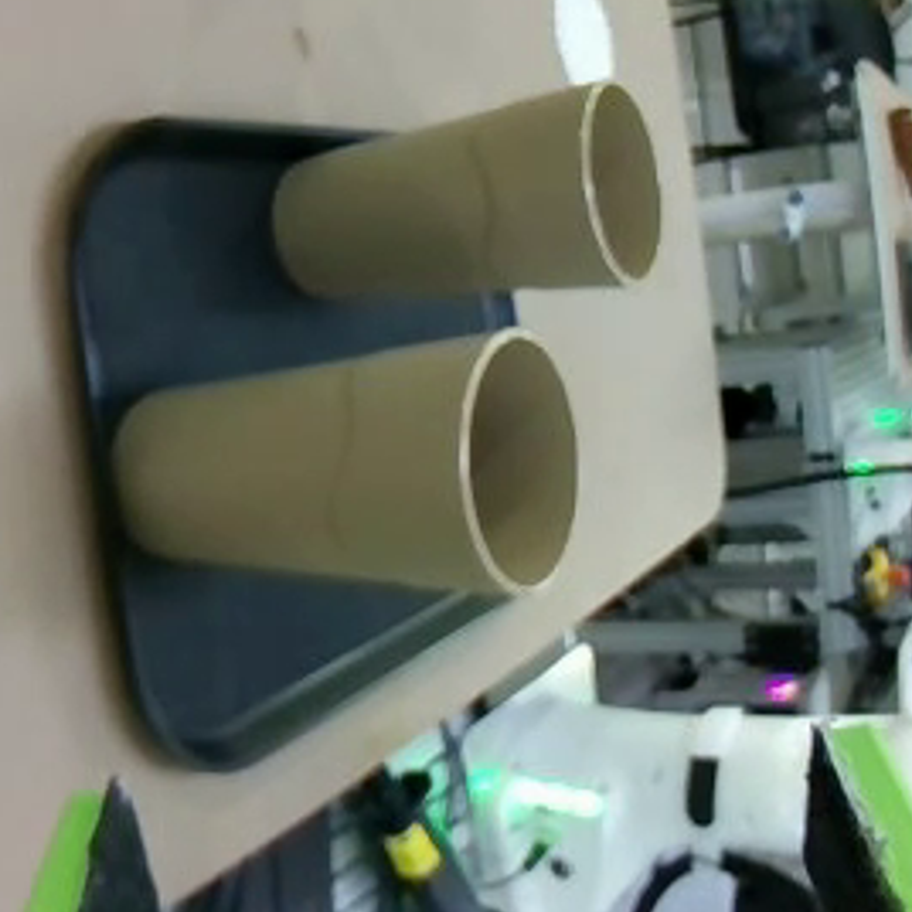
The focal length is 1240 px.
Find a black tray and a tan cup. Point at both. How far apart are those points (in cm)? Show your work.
Black tray: pixel (243, 658), depth ≈ 50.5 cm
Tan cup: pixel (416, 467), depth ≈ 36.5 cm
Difference across the image ≈ 12.3 cm
Depth difference = 50.5 - 36.5 = 14.0 cm
Total distance = √(difference across the image² + depth difference²) = √(12.3² + 14.0²) = 18.6 cm
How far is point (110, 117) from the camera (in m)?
0.47
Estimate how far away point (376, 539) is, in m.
0.38
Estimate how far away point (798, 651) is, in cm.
239.8
